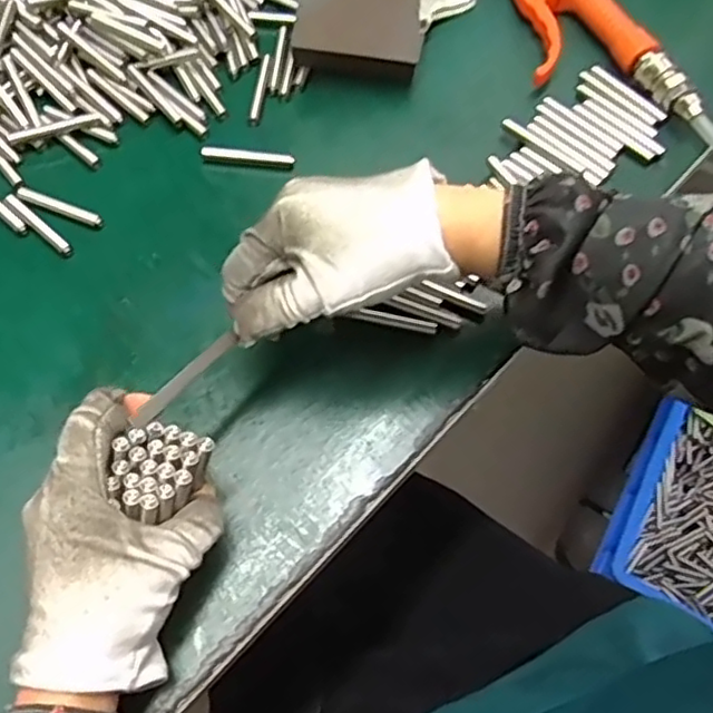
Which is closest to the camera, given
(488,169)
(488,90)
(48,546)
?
(48,546)

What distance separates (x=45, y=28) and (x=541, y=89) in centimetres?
33.5

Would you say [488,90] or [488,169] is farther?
[488,90]

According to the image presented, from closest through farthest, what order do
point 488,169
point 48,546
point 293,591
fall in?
1. point 48,546
2. point 293,591
3. point 488,169

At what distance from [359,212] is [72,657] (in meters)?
0.214

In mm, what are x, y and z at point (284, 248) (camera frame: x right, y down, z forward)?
(-32, -47, 305)

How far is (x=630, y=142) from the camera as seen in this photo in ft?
1.482

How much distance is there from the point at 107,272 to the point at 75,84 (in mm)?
149

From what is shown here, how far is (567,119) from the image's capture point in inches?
18.04

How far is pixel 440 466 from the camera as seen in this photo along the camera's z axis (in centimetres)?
109.0

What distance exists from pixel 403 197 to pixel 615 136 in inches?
8.30

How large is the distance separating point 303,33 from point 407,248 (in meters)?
0.224

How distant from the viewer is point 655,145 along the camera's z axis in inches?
17.75

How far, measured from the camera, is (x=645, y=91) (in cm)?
46.7

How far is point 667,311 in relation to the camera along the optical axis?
0.304 meters

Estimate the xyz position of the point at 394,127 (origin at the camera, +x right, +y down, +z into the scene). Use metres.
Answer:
(0.025, -0.152, 0.466)

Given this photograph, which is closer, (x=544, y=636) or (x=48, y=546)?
(x=48, y=546)

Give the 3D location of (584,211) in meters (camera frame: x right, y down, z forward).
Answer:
(0.091, -0.059, 0.291)

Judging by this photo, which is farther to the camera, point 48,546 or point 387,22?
point 387,22

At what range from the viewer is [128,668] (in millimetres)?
276

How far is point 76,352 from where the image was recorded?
376 mm

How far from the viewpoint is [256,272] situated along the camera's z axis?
314mm

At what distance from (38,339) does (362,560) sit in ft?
0.938
